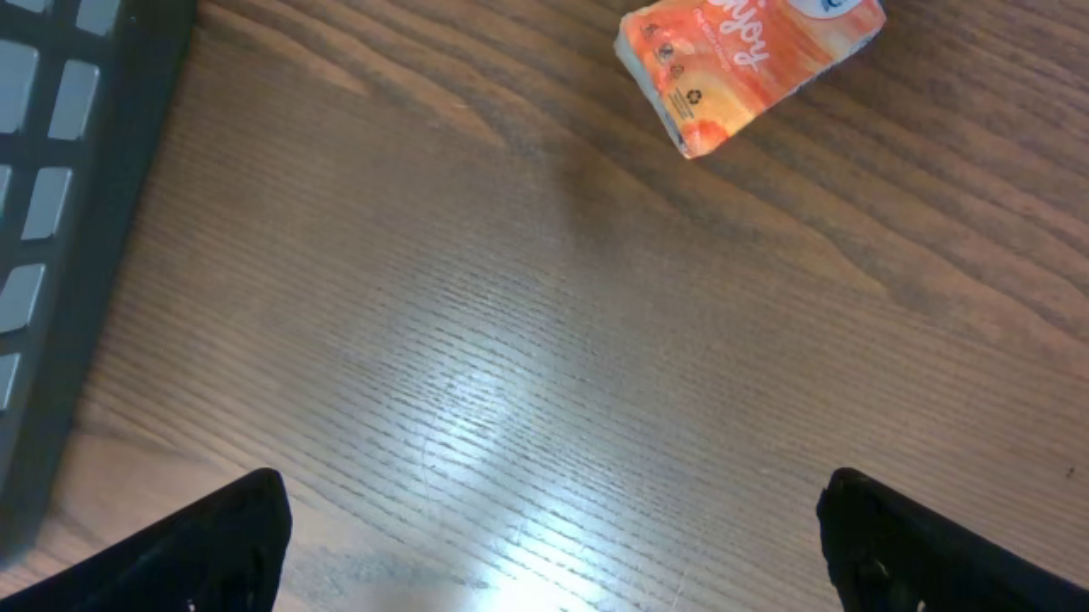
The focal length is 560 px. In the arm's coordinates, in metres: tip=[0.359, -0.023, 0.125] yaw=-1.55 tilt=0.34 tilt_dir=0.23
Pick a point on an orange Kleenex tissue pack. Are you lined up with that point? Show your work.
Orange Kleenex tissue pack: pixel (720, 56)
Spot straight below the gripper: (571, 348)
Error right in the picture ≈ 0.048 m
Error up in the picture ≈ 0.104 m
Picture right, in the arm's axes = (cos(yaw), sin(yaw)) = (cos(-1.55), sin(-1.55)) = (0.021, -1.000)
Picture up, in the arm's axes = (-sin(yaw), cos(yaw)) = (1.000, 0.021)
Move = error right × picture right + error up × picture up = 0.048 × (0.021, -1.000) + 0.104 × (1.000, 0.021) = (0.105, -0.046) m
New position = tip + move = (0.359, -0.023) + (0.105, -0.046) = (0.464, -0.069) m
Distance to move = √(0.105² + (-0.046)²) = 0.115 m
Lined up (within 0.02 m)? 0.115 ≥ 0.02, so no
